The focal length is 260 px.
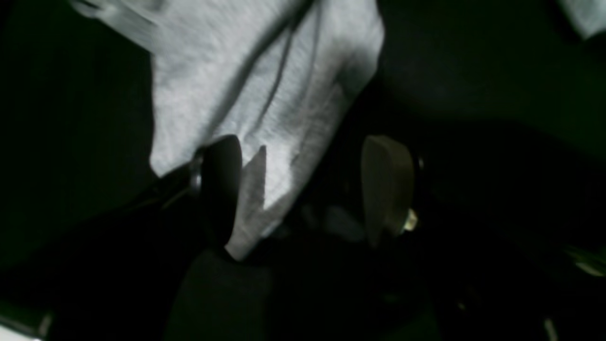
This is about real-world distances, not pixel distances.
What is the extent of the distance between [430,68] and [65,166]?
12.40 inches

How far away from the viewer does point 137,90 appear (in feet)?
0.694

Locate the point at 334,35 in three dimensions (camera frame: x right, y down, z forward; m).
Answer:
(0.016, -0.084, 0.157)

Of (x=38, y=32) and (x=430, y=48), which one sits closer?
(x=430, y=48)

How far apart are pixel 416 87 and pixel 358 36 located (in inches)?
1.87

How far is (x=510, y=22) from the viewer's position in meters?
0.134

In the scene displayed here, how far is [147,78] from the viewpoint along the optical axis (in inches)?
8.22

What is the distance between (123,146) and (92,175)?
0.046 m

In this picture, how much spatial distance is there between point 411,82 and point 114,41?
0.801 feet

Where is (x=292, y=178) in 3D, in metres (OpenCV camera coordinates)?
(-0.010, 0.004, 0.170)

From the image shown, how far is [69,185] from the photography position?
0.237 metres

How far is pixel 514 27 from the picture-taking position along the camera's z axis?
0.440 ft

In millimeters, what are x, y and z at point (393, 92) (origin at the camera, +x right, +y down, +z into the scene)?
(51, -48, 153)

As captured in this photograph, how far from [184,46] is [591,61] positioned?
0.249 metres

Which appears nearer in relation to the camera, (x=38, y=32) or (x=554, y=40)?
(x=554, y=40)

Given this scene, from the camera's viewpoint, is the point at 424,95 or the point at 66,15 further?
the point at 66,15

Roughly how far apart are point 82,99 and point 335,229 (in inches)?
10.01

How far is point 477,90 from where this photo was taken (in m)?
0.140

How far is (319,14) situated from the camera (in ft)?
0.531

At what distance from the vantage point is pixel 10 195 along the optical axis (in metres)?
0.260

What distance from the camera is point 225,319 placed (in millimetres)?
192
